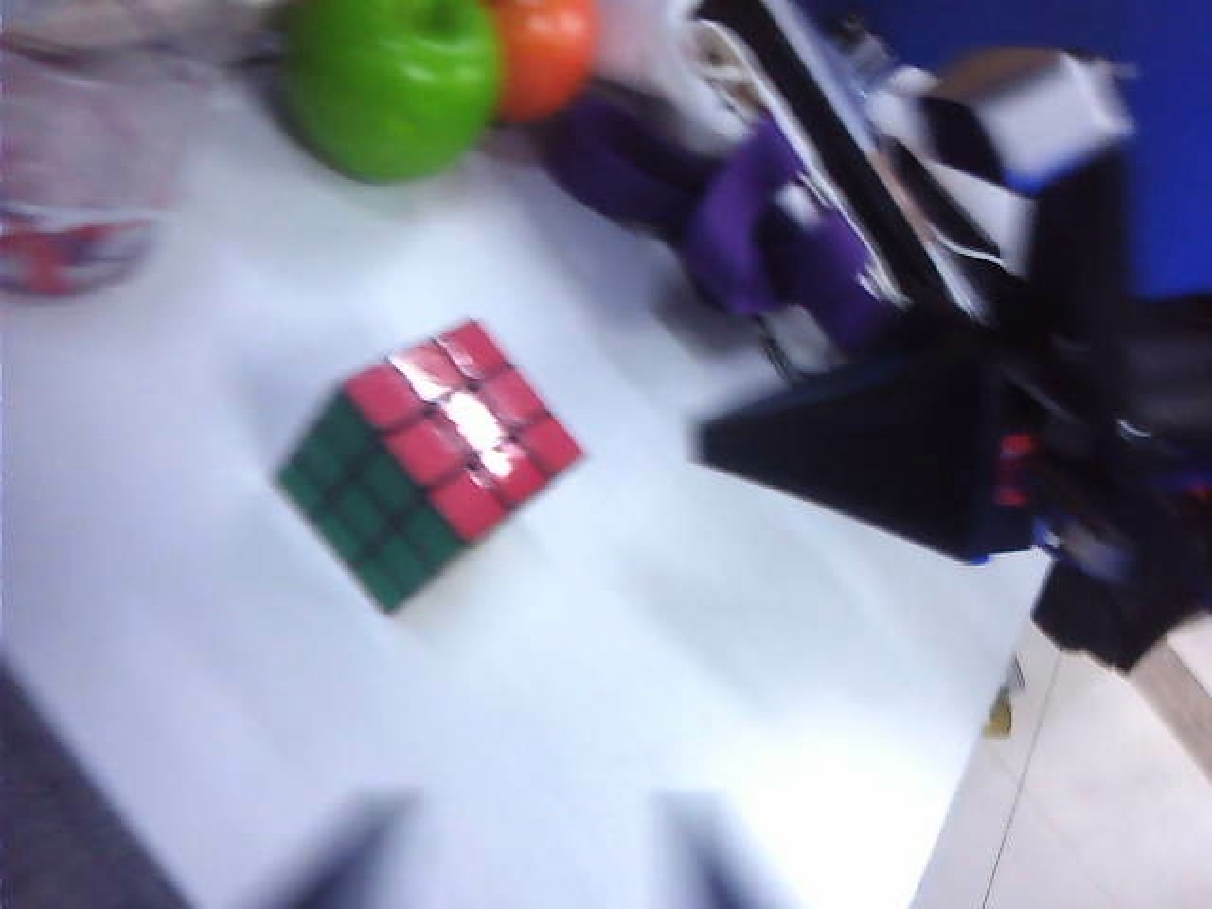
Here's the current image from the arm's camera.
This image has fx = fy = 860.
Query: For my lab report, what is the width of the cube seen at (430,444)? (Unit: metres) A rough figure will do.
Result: 0.08 metres
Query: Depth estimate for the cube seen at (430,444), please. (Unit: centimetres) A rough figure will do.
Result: 24 centimetres
